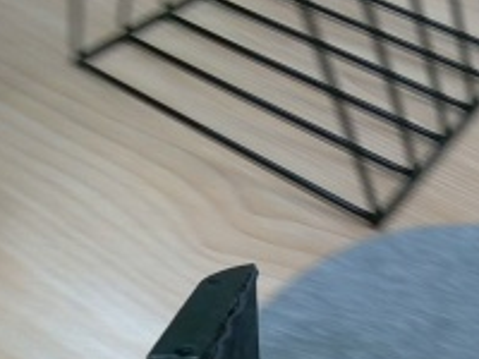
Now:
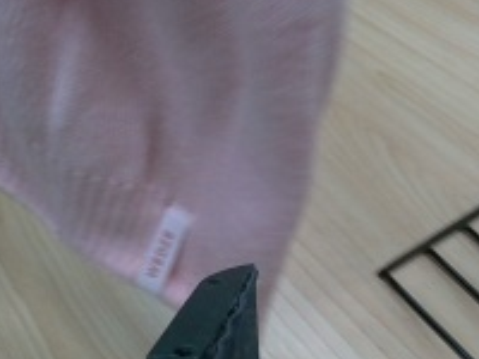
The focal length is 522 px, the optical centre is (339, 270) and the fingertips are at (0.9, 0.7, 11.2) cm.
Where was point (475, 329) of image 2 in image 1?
[182, 91]
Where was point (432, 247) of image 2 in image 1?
[136, 37]
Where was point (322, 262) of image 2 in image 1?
out of view
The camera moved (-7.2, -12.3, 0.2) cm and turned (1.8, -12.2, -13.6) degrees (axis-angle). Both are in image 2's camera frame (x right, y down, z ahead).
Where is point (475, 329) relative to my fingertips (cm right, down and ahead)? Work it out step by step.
In image 1: (182, 91)
Lens distortion: small
With the camera's turn undone = (182, 91) rotated by (-1.8, 12.2, 13.6) degrees = (340, 97)
Shift in y = 97 - 329 = -232 px
Pixels from centre = 97 - 270 = -173 px
Depth = (focal length * move down - pixels from centre * move ahead) / shift = (522 * (-12.3) - (-173) * 0.2) / (-232) = (-6420.6 - (-34.6)) / (-232) = -6386 / (-232) = 27.5 cm
Right of the camera = (x - centre x) * depth / focal length = (475 - 339) * 27.5 / 522 = 7.2 cm
Down from the camera = (y - centre y) * depth / focal length = (329 - 270) * 27.5 / 522 = 3.1 cm
Offset = (right, down, depth) - fingertips = (7.2, 3.1, 27.5) - (0.9, 0.7, 11.2) = (6.3, 2.4, 16.3) cm
Between the fingers? no
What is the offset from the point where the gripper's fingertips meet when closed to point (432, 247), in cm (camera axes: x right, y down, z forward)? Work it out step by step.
In image 1: (136, 37)
Lens distortion: small
With the camera's turn undone = (136, 37) rotated by (-1.8, 12.2, 13.6) degrees = (310, 40)
Shift in y = 40 - 247 = -207 px
Pixels from centre = 40 - 270 = -230 px
Depth = (focal length * move down - pixels from centre * move ahead) / shift = (522 * (-12.3) - (-230) * 0.2) / (-207) = (-6420.6 - (-46)) / (-207) = -6374.6 / (-207) = 30.8 cm
Right of the camera = (x - centre x) * depth / focal length = (432 - 339) * 30.8 / 522 = 5.5 cm
Down from the camera = (y - centre y) * depth / focal length = (247 - 270) * 30.8 / 522 = -1.4 cm
Offset = (right, down, depth) - fingertips = (5.5, -1.4, 30.8) - (0.9, 0.7, 11.2) = (4.6, -2.1, 19.6) cm
Between the fingers? no
